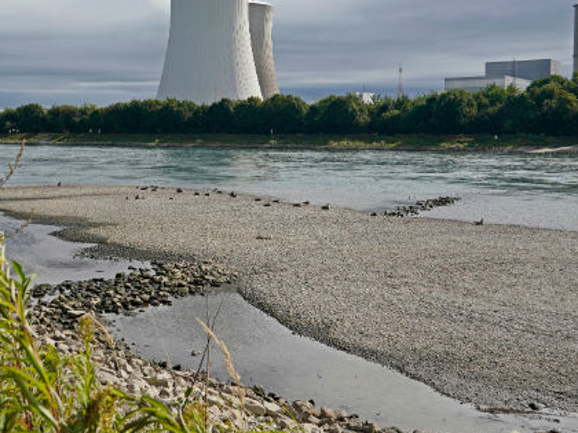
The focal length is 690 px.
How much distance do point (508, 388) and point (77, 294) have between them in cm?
522

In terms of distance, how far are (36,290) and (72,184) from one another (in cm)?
1782

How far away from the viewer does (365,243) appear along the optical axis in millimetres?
12744

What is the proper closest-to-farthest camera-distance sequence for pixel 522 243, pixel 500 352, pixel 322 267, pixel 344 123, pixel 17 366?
pixel 17 366 → pixel 500 352 → pixel 322 267 → pixel 522 243 → pixel 344 123

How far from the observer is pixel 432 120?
215 feet

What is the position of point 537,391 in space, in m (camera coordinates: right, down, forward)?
(2.09, 1.47, 5.93)

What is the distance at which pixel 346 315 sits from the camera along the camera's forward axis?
8.06m

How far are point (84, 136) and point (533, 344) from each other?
251 ft

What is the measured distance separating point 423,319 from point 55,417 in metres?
6.80

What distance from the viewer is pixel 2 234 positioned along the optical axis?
176 cm

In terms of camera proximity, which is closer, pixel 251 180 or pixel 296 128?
pixel 251 180

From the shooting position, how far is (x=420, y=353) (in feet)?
22.4

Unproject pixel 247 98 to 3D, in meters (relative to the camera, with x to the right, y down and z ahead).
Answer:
(-4.10, -11.56, 67.33)

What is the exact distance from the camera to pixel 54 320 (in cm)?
736

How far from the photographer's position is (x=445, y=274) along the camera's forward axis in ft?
33.3

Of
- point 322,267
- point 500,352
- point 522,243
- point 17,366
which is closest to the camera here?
point 17,366

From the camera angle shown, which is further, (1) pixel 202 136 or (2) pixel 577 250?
(1) pixel 202 136

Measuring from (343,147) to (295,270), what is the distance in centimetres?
5506

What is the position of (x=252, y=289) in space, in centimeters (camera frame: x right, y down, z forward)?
(-49, 97, 928)

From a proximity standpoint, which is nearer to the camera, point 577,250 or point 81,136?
point 577,250

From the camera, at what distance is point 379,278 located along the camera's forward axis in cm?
988

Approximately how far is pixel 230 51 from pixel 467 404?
183ft

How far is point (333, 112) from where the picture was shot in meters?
70.1
